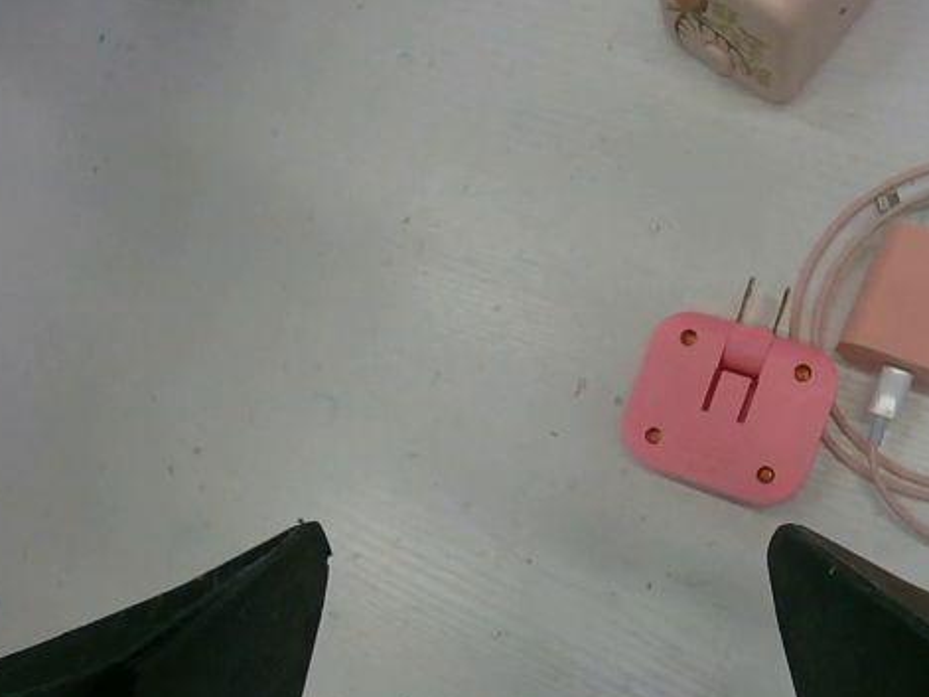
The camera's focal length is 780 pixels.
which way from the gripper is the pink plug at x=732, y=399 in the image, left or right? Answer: right
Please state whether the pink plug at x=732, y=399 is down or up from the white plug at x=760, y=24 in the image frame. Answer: down
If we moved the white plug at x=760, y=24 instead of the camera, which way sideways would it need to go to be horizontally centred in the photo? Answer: left
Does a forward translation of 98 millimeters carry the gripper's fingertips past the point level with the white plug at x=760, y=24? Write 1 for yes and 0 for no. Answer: 0
